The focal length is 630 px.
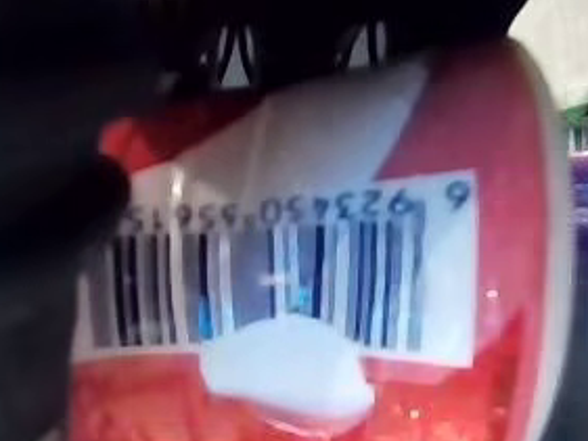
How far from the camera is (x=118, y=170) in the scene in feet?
0.211

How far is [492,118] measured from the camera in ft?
0.267

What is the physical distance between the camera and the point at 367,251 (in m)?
0.080

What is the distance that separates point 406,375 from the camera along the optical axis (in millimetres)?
79

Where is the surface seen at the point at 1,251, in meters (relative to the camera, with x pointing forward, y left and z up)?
(0.052, 0.025, -0.002)

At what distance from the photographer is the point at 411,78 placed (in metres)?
0.085

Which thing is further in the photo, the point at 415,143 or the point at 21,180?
the point at 415,143

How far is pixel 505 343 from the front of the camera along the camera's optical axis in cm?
7.8

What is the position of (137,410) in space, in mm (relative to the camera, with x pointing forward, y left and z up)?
(81, 21, -25)

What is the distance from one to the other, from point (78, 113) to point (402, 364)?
4.8 centimetres

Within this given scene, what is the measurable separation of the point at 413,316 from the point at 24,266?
47 millimetres

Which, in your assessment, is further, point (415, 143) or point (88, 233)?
point (415, 143)

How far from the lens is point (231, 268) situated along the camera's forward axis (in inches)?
3.17

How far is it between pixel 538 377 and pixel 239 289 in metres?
0.037

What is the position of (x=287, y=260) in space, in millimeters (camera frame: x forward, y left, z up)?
(80, 1, -5)

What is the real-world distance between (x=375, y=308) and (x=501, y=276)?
0.046ft

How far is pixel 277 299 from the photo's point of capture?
0.080 m

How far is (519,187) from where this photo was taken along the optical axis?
7.9 centimetres
